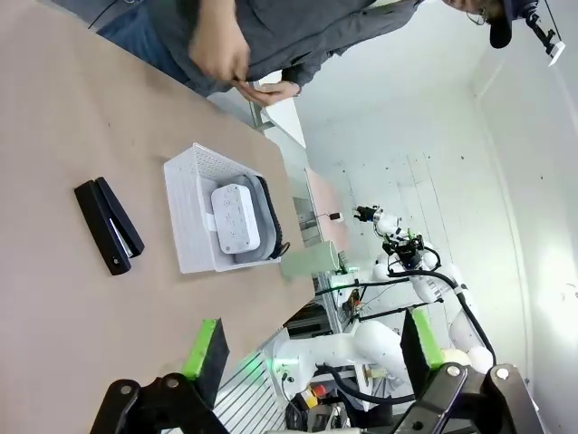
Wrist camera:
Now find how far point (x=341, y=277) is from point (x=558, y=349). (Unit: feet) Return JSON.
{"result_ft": 8.0}
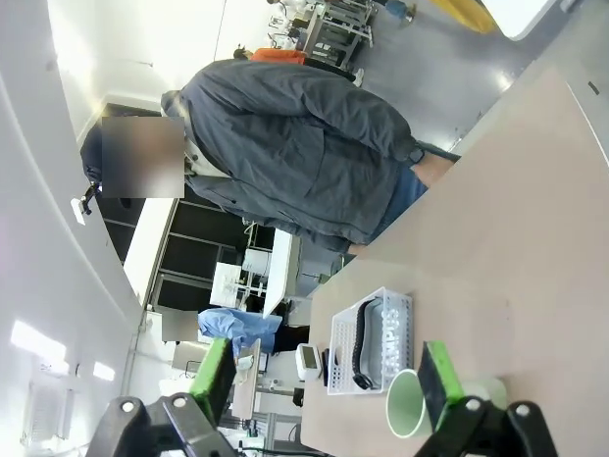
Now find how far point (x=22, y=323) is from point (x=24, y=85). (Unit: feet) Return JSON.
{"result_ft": 5.4}
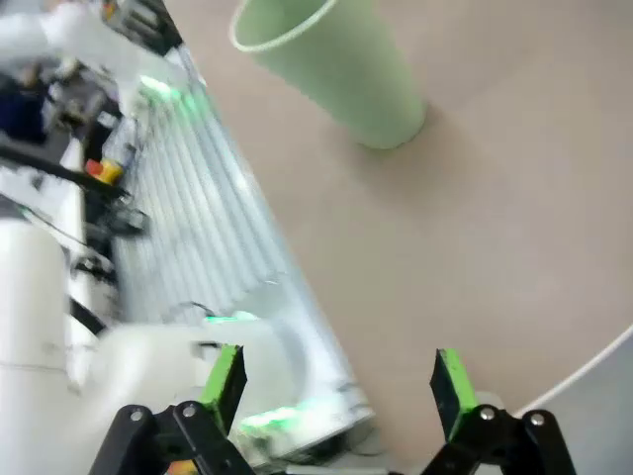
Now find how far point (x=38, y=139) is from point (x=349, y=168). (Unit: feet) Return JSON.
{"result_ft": 9.7}
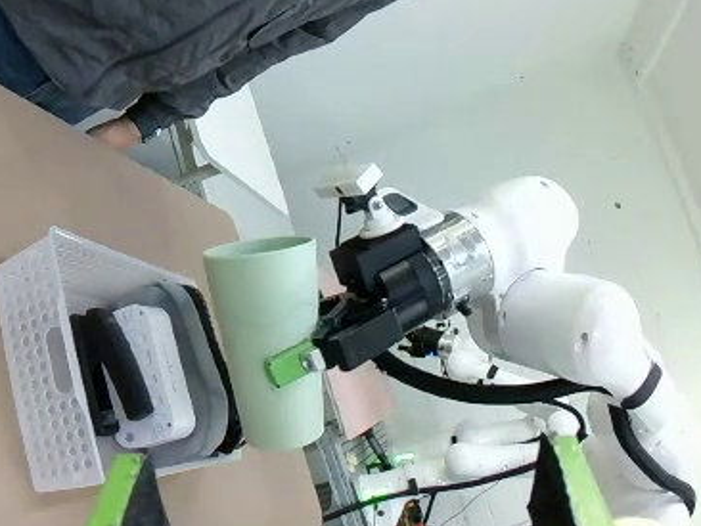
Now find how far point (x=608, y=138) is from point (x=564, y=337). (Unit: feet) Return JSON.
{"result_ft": 11.9}
